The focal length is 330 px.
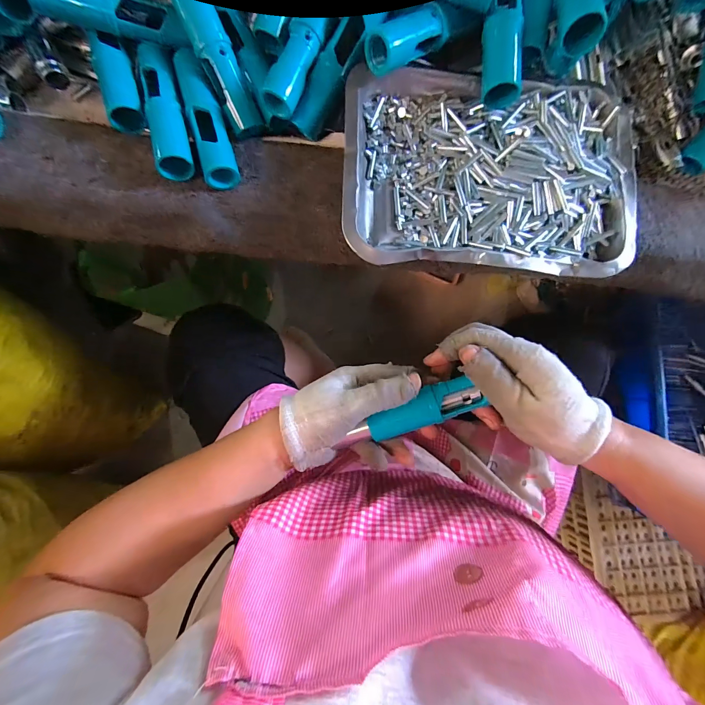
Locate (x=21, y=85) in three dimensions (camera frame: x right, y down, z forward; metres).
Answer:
(-0.320, -0.258, 0.315)

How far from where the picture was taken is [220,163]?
275 mm

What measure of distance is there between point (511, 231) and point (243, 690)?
347 millimetres

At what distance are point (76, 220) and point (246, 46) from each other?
221mm

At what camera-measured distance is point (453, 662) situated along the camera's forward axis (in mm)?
161

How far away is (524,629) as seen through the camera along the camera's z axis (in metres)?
0.141

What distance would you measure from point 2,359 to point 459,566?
0.644 m

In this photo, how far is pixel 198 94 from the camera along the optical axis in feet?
0.921

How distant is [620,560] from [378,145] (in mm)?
804

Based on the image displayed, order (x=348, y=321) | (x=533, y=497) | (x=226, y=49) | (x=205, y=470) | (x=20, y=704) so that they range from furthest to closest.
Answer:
(x=348, y=321) → (x=533, y=497) → (x=226, y=49) → (x=205, y=470) → (x=20, y=704)

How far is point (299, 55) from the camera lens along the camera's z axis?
26.7cm

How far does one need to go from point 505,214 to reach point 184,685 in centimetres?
37.2

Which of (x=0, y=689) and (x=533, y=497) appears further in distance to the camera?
(x=533, y=497)

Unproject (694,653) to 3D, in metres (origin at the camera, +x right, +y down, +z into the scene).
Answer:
(0.553, 0.486, 0.526)

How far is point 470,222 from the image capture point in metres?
0.288

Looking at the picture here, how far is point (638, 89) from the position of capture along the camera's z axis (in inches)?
13.18

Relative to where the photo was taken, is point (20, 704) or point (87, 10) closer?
point (20, 704)

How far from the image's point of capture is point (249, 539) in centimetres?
20.7

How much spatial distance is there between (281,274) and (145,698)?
0.839m

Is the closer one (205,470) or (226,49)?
(205,470)

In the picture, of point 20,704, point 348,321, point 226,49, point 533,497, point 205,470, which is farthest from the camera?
point 348,321

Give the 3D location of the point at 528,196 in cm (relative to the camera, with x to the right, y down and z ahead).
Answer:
(15.4, -13.6, 28.4)

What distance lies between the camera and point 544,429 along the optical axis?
0.706 ft
